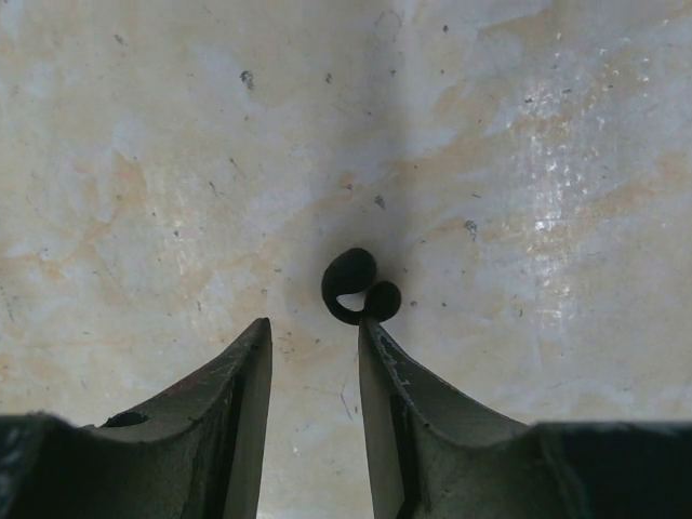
Is the spot at x=169, y=279 or the spot at x=564, y=189 the nearer one? the spot at x=564, y=189
Is the spot at x=226, y=91 or the spot at x=462, y=436 the nearer one? the spot at x=462, y=436
Distance, the spot at x=169, y=279 to the spot at x=586, y=34? 15.4 centimeters
Say the depth of the spot at x=274, y=92. 14.5 centimeters
What is the distance between the camera and the spot at x=586, y=34? 12.8 centimeters
Can you measure the spot at x=564, y=189 to the spot at x=378, y=208? 5.6 centimeters
How far is the spot at x=378, y=208 from where the picture was taken? 15.2 centimeters
